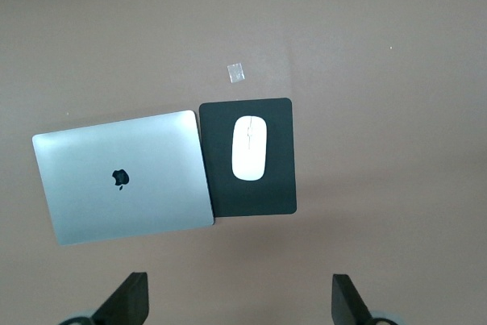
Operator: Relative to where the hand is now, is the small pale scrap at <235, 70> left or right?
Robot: left
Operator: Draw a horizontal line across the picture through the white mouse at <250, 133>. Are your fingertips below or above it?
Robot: below
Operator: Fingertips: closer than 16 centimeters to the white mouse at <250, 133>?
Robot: no
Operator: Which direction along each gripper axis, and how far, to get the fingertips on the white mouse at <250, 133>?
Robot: left 0.3 inches, up 3.2 inches, forward 15.0 inches
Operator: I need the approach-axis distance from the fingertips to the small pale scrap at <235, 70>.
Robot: 15.4 inches
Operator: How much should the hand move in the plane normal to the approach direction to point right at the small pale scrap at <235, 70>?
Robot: left 1.3 inches, up 7.4 inches
